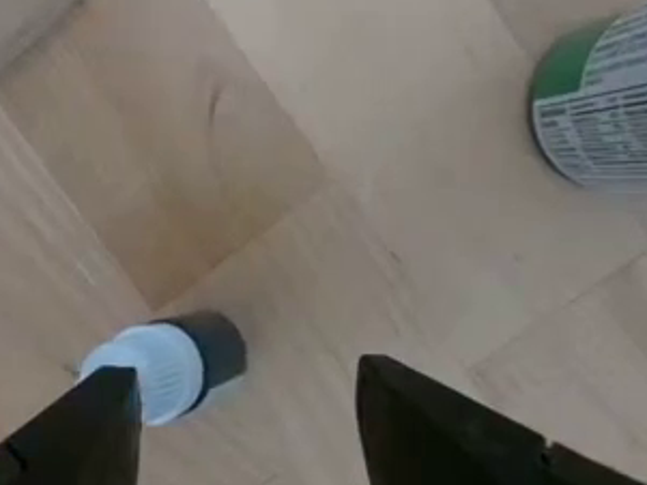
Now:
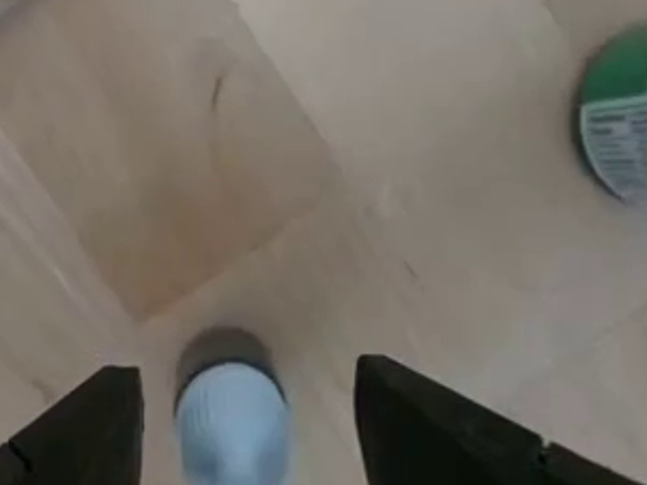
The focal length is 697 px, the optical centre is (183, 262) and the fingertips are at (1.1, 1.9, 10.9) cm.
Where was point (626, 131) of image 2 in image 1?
[567, 123]
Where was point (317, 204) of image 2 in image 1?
[306, 198]
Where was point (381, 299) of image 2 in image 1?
[368, 280]
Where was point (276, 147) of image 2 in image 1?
[268, 149]
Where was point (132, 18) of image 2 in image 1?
[137, 44]
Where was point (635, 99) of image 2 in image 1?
[572, 95]
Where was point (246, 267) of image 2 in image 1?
[247, 255]
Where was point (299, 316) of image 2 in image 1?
[296, 298]
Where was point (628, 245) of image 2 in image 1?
[586, 224]
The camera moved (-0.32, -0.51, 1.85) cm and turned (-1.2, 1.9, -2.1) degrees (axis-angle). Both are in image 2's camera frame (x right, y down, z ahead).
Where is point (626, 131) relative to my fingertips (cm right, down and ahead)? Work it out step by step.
Match in image 1: (567, 123)
Lens distortion: small
With the camera's turn undone = (567, 123) rotated by (1.2, -1.9, 2.1) degrees = (544, 124)
Shift in x = 544 − 626 = -82 px
Pixels from centre = 544 − 183 = 361 px
Depth = (focal length × move right − pixels from centre × move ahead) / shift = (697 × (-0.32) − 361 × 1.85) / (-82) = (-223.04 − 667.85) / (-82) = -890.89 / (-82) = 10.9 cm
Right of the camera = (x − centre x) × depth / focal length = (626 − 183) × 10.9 / 697 = 6.9 cm
Down from the camera = (y − centre y) × depth / focal length = (131 − 262) × 10.9 / 697 = -2.0 cm
From the fingertips = (right, down, depth) − fingertips = (6.9, -2.0, 10.9) − (1.1, 1.9, 10.9) = (5.8, -3.9, 0.0) cm
Would closing now pinch that exact spot? no
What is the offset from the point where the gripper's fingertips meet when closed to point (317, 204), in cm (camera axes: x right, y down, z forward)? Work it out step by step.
Match in image 1: (306, 198)
Lens distortion: small
With the camera's turn undone = (306, 198) rotated by (1.2, -1.9, 2.1) degrees = (285, 188)
Shift in x = 285 − 317 = -32 px
Pixels from centre = 285 − 183 = 102 px
Depth = (focal length × move right − pixels from centre × move ahead) / shift = (697 × (-0.32) − 102 × 1.85) / (-32) = (-223.04 − 188.7) / (-32) = -411.74 / (-32) = 12.9 cm
Right of the camera = (x − centre x) × depth / focal length = (317 − 183) × 12.9 / 697 = 2.5 cm
Down from the camera = (y − centre y) × depth / focal length = (204 − 262) × 12.9 / 697 = -1.1 cm
From the fingertips = (right, down, depth) − fingertips = (2.5, -1.1, 12.9) − (1.1, 1.9, 10.9) = (1.4, -3.0, 2.0) cm
Would closing now pinch that exact spot? no
